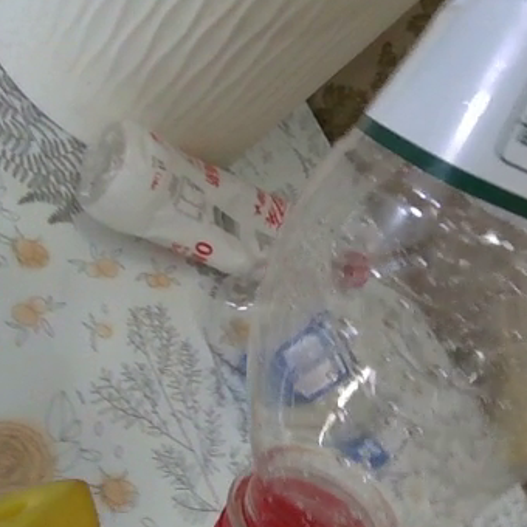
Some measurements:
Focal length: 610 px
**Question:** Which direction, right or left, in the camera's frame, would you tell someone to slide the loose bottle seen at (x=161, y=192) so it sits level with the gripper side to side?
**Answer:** Right.

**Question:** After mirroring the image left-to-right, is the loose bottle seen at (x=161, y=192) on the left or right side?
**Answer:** Right.

